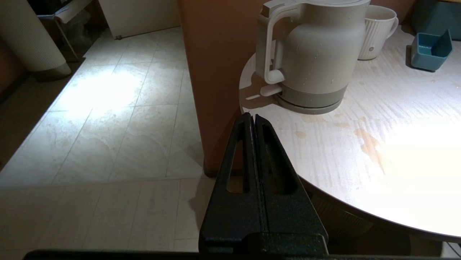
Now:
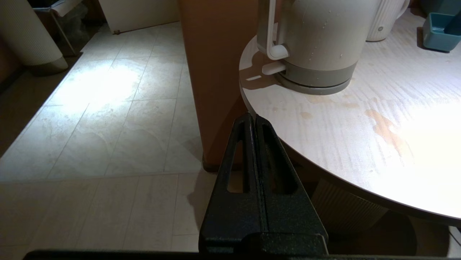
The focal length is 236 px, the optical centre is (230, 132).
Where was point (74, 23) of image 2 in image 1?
[77, 29]
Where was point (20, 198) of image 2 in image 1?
[27, 203]
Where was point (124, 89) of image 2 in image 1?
[126, 95]
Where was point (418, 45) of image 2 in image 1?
[406, 64]
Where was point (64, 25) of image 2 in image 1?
[67, 31]
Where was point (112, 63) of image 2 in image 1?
[114, 68]
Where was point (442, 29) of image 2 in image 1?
[429, 48]
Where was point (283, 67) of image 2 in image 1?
[279, 89]
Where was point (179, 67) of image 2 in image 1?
[180, 73]
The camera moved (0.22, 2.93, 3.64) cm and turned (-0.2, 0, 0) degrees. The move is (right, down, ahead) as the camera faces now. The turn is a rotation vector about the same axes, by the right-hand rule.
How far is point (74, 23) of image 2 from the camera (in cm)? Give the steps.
Same point in image 1: (77, 29)
Lens distortion: small
With the camera's turn undone = (77, 29) rotated by (0.2, 0, 0) degrees = (77, 28)
Disparity in y = 28 - 23 = 5 px, too small to triangulate
Depth ≈ 221.1 cm
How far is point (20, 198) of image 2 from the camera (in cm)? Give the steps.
Same point in image 1: (27, 203)
Lens distortion: small
With the camera's turn undone = (27, 203) rotated by (0.2, 0, 0) degrees = (27, 202)
Disparity in x = 27 - 20 = 7 px, too small to triangulate
Depth ≈ 118.9 cm
